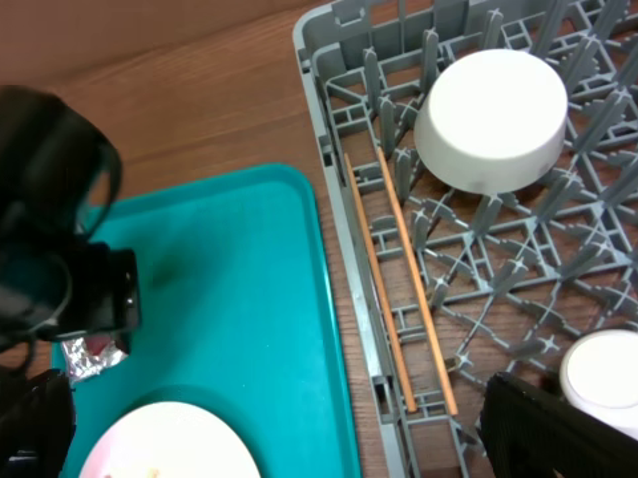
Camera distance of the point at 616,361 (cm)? 26.1
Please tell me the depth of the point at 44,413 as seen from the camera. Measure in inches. 3.1
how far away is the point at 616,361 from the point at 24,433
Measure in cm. 29.2
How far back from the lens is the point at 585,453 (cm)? 6.9
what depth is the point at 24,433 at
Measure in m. 0.073
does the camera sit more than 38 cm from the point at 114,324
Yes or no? no
